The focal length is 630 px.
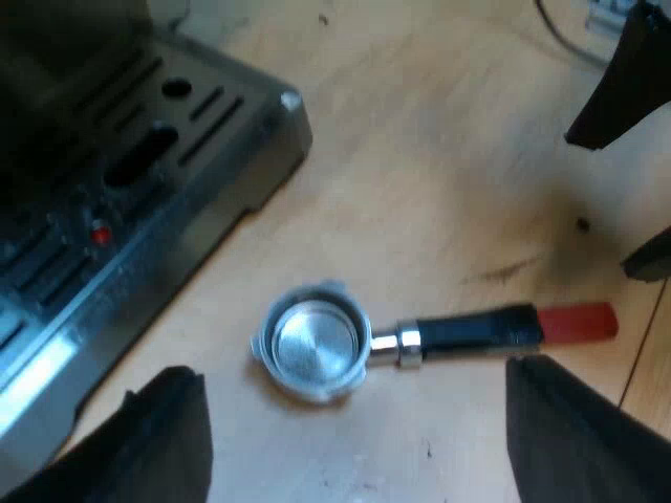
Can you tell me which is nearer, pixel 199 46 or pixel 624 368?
pixel 624 368

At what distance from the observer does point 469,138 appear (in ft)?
1.565

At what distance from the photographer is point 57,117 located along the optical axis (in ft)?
1.251

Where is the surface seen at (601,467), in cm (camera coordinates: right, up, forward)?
(3.3, -2.6, 8.3)

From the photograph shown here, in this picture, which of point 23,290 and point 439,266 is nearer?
point 23,290

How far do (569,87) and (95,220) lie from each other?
1.241 feet

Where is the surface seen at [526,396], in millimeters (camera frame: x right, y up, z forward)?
(31, -22, 109)

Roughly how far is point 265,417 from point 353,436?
0.049 metres

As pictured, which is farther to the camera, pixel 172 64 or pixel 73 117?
pixel 172 64

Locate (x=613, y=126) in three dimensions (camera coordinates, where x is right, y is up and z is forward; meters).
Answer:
(0.153, 0.080, 0.365)

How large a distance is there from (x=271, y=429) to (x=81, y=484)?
0.901ft

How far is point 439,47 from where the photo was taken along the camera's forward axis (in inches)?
20.97

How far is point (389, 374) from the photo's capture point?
36.8 centimetres

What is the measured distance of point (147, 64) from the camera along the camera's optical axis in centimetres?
41.2

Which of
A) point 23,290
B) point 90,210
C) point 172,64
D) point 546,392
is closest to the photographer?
point 546,392

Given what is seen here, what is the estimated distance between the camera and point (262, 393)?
356 millimetres

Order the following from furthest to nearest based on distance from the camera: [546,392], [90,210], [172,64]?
[172,64], [90,210], [546,392]

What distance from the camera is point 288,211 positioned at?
428mm

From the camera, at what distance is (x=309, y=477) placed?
33.3 centimetres

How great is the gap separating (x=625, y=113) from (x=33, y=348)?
0.331 metres

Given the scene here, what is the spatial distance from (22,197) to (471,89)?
1.097ft

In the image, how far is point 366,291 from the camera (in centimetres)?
39.8

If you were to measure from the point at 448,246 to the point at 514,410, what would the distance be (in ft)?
1.014
